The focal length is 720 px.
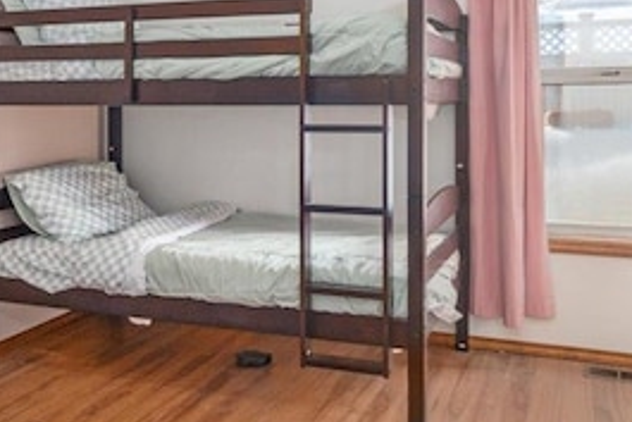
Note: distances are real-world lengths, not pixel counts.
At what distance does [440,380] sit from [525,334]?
0.57 m

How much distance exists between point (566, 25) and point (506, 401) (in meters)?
1.78

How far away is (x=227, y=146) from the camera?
401 centimetres

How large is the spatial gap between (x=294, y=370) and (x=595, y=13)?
2.22 metres

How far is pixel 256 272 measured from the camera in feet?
9.28

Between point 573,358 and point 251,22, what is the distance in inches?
87.4

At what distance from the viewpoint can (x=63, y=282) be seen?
10.3 ft

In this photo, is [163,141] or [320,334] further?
[163,141]

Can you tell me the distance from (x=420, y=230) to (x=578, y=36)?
150cm

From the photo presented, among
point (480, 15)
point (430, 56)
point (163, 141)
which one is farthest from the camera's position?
point (163, 141)

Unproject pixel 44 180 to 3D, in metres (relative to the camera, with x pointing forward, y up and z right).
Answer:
(3.39, 0.16, -1.30)

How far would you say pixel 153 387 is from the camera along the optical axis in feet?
10.6

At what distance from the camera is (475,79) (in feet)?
11.1

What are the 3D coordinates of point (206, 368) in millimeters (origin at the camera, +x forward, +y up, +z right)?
(3446, -716, -516)

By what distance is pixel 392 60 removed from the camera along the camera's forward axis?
8.48 feet

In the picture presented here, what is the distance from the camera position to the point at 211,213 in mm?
3722

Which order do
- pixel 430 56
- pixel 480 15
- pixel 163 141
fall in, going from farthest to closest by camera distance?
pixel 163 141
pixel 480 15
pixel 430 56

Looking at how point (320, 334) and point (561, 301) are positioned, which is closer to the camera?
point (320, 334)

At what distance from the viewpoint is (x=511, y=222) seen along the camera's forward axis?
133 inches

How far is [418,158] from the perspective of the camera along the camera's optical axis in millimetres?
2610

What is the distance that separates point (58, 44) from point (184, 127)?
1143 millimetres

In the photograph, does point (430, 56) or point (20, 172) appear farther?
point (20, 172)

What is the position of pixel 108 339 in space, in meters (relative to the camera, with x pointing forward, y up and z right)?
(3.84, -0.66, -1.09)
